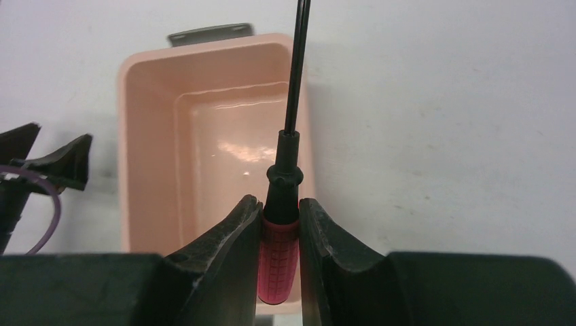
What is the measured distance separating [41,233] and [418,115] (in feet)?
2.082

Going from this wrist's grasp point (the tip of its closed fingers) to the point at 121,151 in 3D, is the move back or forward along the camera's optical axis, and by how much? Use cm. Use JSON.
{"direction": "forward", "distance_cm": 16.4}

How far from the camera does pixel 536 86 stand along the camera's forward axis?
403 mm

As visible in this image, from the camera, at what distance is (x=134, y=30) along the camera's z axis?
48.2cm

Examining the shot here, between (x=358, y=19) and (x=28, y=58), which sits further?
(x=28, y=58)

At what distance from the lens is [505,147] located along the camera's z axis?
40.4 centimetres

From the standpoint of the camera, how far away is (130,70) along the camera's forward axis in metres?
0.316

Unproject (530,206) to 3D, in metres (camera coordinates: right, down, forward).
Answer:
(0.332, 0.060, 0.395)

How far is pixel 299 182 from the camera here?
122mm

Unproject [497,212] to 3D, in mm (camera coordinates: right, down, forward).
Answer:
(291, 68, 400)

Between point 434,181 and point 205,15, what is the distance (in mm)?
431

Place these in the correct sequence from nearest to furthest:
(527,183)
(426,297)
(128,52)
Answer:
(426,297)
(527,183)
(128,52)

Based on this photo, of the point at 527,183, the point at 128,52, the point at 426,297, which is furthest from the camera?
the point at 128,52

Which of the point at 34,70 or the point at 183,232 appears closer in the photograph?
the point at 183,232

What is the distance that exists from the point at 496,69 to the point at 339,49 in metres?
0.222

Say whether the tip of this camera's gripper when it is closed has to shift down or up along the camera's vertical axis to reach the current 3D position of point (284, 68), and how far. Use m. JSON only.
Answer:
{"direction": "up", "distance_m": 0.131}

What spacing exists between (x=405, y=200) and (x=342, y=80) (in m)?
0.196

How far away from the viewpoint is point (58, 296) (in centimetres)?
3.2

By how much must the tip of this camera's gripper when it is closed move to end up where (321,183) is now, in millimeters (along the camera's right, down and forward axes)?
(56, 13, 283)

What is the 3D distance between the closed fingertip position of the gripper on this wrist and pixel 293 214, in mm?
27

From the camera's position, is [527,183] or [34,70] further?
[34,70]

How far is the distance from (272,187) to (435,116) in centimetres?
37.8

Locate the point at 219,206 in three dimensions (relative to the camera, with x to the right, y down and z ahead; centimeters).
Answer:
(-9.9, 6.5, 44.1)

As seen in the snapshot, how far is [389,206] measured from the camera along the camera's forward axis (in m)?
0.419

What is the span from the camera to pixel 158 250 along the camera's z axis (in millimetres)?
354

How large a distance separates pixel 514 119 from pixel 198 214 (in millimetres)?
470

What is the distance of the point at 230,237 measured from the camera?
0.282ft
